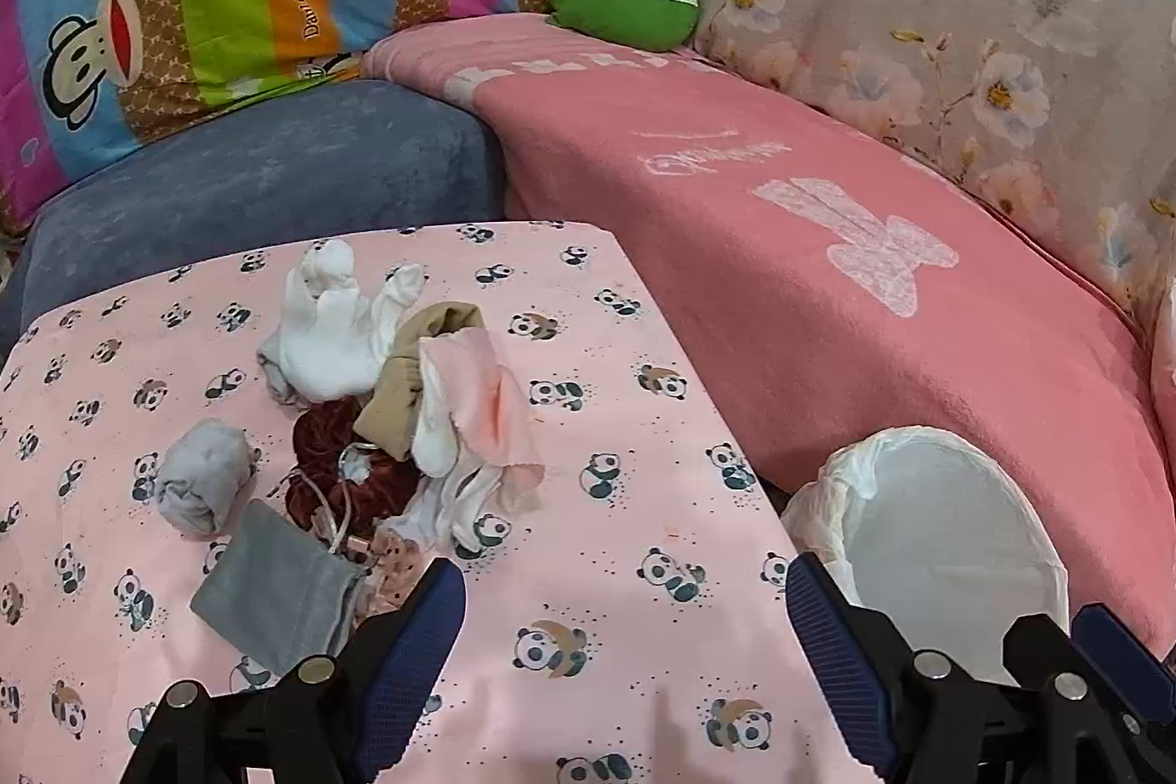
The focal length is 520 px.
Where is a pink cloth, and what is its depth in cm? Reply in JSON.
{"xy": [489, 409], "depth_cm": 24.8}
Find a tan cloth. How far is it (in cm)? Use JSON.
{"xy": [385, 421], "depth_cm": 22.4}
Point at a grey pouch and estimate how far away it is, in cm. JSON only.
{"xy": [281, 597], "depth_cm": 19.4}
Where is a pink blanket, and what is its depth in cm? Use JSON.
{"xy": [838, 294], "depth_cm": 42.9}
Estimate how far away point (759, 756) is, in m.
0.215
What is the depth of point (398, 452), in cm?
22.7
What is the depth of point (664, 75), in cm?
78.3
